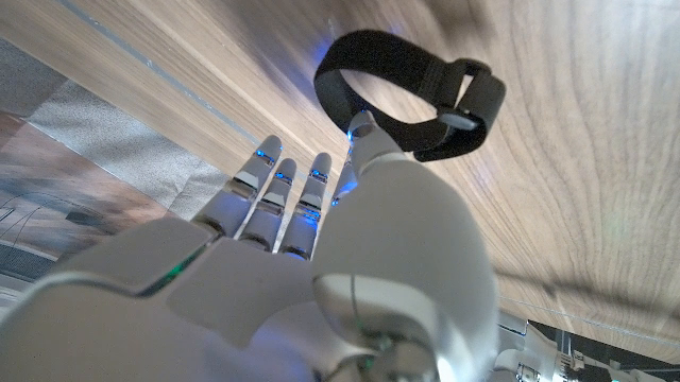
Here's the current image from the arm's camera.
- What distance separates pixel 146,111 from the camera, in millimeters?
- The depth is 377 mm.
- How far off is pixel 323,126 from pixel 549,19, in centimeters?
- I'd say 16.2 cm.
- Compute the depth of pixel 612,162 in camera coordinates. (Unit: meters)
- It's roughly 0.143 m from the lens.
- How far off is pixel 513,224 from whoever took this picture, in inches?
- It's 9.8 in away.
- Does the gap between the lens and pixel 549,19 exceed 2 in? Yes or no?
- Yes.
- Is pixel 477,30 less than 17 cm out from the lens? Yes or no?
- Yes.
